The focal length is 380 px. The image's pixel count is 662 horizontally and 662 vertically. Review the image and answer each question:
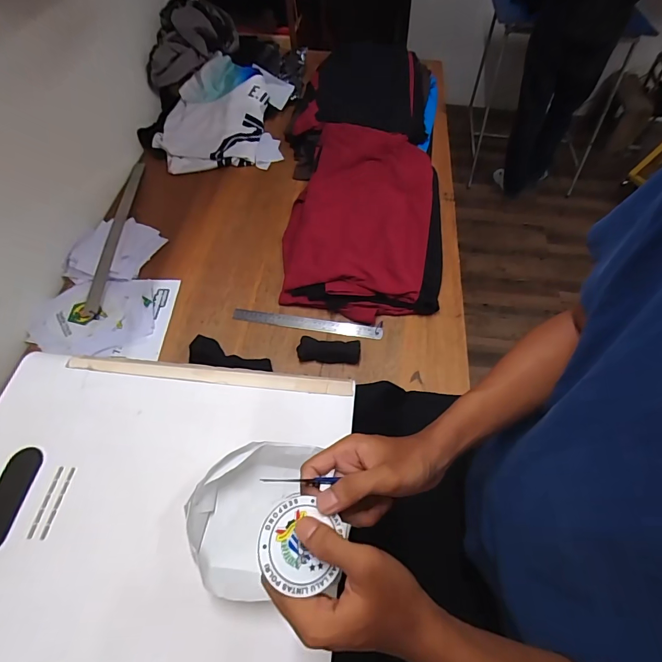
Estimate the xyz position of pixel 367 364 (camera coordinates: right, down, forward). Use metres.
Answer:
(0.079, 0.067, 0.789)

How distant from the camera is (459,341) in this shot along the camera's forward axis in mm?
809

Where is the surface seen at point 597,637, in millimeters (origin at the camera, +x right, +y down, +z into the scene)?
(199, 227, 272)

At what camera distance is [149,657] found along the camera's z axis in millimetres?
451

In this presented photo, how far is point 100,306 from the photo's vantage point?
0.863 m

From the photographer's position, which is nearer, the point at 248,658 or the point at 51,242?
the point at 248,658

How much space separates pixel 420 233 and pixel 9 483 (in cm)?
88.0

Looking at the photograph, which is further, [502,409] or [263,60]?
[263,60]

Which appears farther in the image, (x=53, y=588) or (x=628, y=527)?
(x=53, y=588)

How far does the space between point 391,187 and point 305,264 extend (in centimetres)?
34.7

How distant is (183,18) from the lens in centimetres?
108.7

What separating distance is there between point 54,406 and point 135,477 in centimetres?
16.0

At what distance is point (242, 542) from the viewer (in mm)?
499

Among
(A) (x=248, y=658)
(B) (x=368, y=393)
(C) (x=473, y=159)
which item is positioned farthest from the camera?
(C) (x=473, y=159)

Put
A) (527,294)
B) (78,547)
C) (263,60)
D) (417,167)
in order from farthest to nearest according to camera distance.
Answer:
(527,294) > (263,60) > (417,167) > (78,547)

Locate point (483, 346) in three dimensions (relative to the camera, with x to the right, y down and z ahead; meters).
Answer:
(0.696, 0.067, 1.665)

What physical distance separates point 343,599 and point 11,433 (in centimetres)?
52.4

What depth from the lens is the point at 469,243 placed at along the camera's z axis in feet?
6.446

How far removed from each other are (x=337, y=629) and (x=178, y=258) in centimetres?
85.2

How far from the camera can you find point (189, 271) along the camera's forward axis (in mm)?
916

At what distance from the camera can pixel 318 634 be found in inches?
11.00

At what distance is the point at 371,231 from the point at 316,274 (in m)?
0.193

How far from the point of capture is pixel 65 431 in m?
0.573
